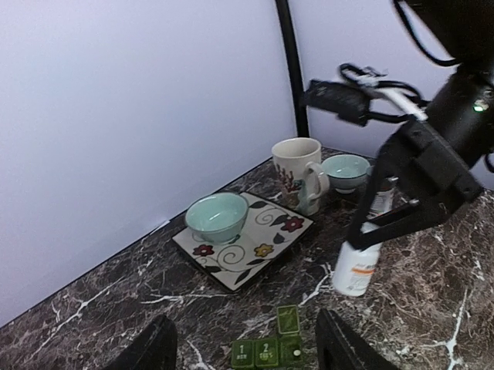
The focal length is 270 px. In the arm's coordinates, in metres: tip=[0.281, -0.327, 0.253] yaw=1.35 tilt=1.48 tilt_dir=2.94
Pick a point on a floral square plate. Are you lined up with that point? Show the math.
Floral square plate: at (247, 254)
Spot straight below the gripper: below the image
Gap right in the image ≈ -0.035 m
Gap up in the image ≈ 0.280 m
Image right, in the arm's axes = (cos(yaw), sin(yaw)) = (cos(1.35), sin(1.35)) = (0.219, 0.976)
Image up, in the arm's axes = (-sin(yaw), cos(yaw)) = (-0.976, 0.219)
Move = gap right · image right + gap up · image up = -0.035 · (0.219, 0.976) + 0.280 · (-0.976, 0.219) = (-0.281, 0.027) m
New position = tip + move = (0.281, -0.327) + (-0.281, 0.027) = (0.000, -0.300) m
Length of the move = √((-0.281)² + 0.027²) = 0.282 m
Lined up (within 0.02 m)? 0.282 ≥ 0.02, so no
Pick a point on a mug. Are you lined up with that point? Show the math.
Mug: at (299, 173)
Spot straight below the gripper: below the image
Gap right in the image ≈ 0.077 m
Gap up in the image ≈ 0.360 m
Image right, in the arm's axes = (cos(yaw), sin(yaw)) = (cos(1.35), sin(1.35)) = (0.219, 0.976)
Image up, in the arm's axes = (-sin(yaw), cos(yaw)) = (-0.976, 0.219)
Move = gap right · image right + gap up · image up = 0.077 · (0.219, 0.976) + 0.360 · (-0.976, 0.219) = (-0.334, 0.154) m
New position = tip + move = (0.281, -0.327) + (-0.334, 0.154) = (-0.053, -0.173) m
Length of the move = √((-0.334)² + 0.154²) = 0.368 m
Lined up (within 0.02 m)? 0.368 ≥ 0.02, so no
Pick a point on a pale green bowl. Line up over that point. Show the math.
Pale green bowl: at (217, 216)
Spot straight below the gripper: below the image
Gap right in the image ≈ -0.088 m
Gap up in the image ≈ 0.360 m
Image right, in the arm's axes = (cos(yaw), sin(yaw)) = (cos(1.35), sin(1.35)) = (0.219, 0.976)
Image up, in the arm's axes = (-sin(yaw), cos(yaw)) = (-0.976, 0.219)
Move = gap right · image right + gap up · image up = -0.088 · (0.219, 0.976) + 0.360 · (-0.976, 0.219) = (-0.371, -0.007) m
New position = tip + move = (0.281, -0.327) + (-0.371, -0.007) = (-0.090, -0.334) m
Length of the move = √((-0.371)² + (-0.007)²) = 0.371 m
Lined up before moving (within 0.02 m)? 0.371 ≥ 0.02, so no
